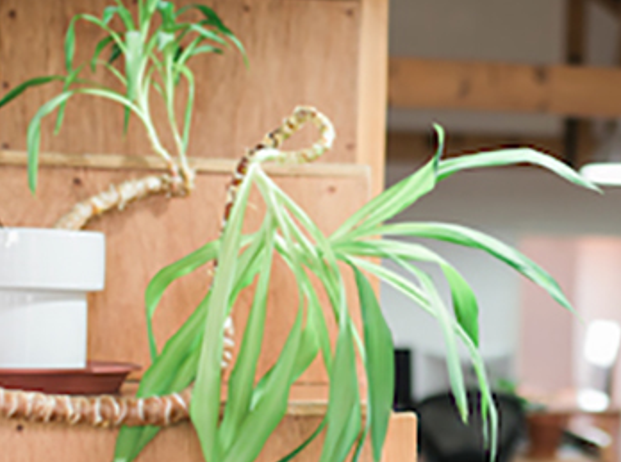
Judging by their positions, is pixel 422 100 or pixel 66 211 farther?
pixel 422 100

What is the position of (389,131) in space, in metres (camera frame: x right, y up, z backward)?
(0.57, 0.71, -8.69)

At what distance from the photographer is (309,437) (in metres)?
1.68

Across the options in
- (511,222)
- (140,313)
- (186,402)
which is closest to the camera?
(186,402)

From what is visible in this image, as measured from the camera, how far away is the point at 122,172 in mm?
2025

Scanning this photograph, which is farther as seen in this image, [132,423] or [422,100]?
[422,100]

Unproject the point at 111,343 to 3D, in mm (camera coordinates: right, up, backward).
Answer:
(-314, -181, -1996)

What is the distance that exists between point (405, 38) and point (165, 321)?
6.97m

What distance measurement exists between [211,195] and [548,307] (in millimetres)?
8687

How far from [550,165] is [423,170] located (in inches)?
7.5

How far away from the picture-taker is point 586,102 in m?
6.61

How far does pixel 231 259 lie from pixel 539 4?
7669mm

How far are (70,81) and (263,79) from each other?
52 centimetres

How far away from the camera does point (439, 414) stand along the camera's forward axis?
5.73 metres

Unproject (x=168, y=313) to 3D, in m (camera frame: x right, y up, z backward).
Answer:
(-0.22, -0.13, -1.98)

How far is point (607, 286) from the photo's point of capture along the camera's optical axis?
34.3 ft

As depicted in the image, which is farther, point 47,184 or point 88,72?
point 88,72

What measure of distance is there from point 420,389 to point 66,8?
6231 mm

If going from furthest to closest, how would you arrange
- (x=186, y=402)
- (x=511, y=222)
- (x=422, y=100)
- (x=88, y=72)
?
(x=511, y=222), (x=422, y=100), (x=88, y=72), (x=186, y=402)

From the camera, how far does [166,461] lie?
5.75 ft

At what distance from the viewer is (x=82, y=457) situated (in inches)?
68.5

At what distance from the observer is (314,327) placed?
161cm

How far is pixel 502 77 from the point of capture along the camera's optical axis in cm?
650
